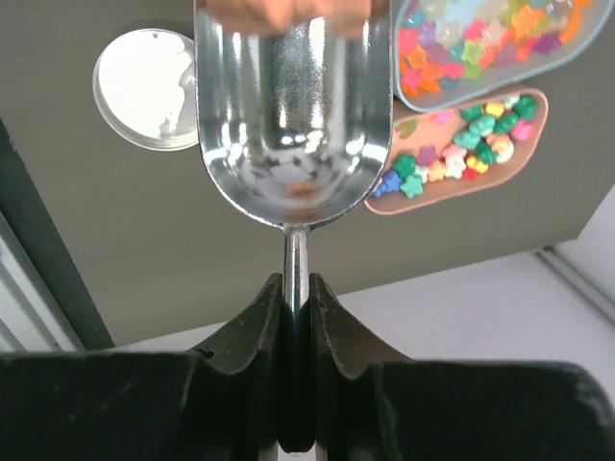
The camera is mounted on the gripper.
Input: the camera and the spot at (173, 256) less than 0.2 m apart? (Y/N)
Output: N
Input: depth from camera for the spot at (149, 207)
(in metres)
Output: approx. 0.332 m
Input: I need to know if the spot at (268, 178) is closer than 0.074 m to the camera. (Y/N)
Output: N
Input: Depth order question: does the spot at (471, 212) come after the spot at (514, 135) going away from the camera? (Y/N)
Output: Y
